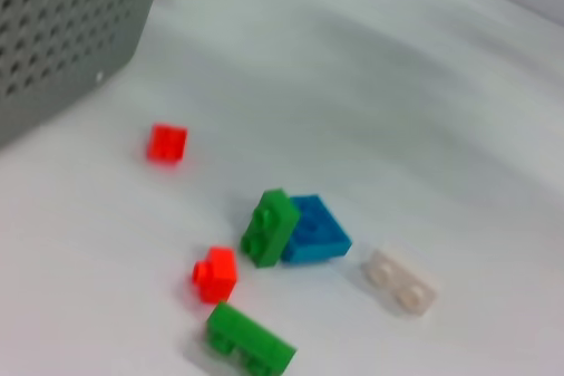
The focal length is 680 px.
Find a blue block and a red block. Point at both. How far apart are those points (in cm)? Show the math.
Blue block: pixel (317, 241), depth: about 29.2 cm
Red block: pixel (215, 272), depth: about 25.3 cm
Difference across the image: about 4.2 cm
Depth difference = 29.2 - 25.3 = 3.9 cm
Straight-line distance = sqrt(difference across the image^2 + depth difference^2) = sqrt(4.2^2 + 3.9^2) = 5.7 cm
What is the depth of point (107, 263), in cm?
25.9
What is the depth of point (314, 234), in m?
0.297
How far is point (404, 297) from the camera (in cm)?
29.3
